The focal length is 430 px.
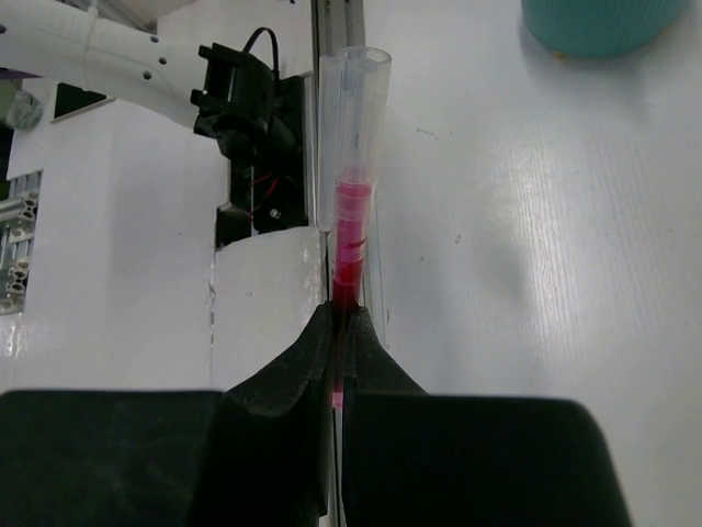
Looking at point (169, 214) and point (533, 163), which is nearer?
point (533, 163)

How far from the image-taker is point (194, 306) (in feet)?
1.738

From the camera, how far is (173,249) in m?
0.563

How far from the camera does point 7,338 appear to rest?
64.8cm

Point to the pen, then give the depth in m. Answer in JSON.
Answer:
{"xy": [351, 187], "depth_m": 0.106}

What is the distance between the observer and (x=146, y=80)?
37.0 cm

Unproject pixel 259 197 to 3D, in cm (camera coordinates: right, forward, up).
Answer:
(-12.3, 52.2, 7.7)

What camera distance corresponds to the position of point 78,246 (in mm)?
634

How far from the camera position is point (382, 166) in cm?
48.0

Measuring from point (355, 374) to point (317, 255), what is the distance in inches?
15.57

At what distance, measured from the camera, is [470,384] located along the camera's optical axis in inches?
15.53

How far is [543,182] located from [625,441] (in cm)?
23.4

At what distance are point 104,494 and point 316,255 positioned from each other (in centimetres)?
45.1

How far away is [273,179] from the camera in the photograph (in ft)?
1.694

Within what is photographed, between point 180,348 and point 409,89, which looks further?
point 180,348

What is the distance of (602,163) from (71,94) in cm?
79.8

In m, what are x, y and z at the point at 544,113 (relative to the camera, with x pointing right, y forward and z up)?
(0.183, 0.425, 0.146)

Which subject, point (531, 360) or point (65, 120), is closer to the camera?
point (531, 360)
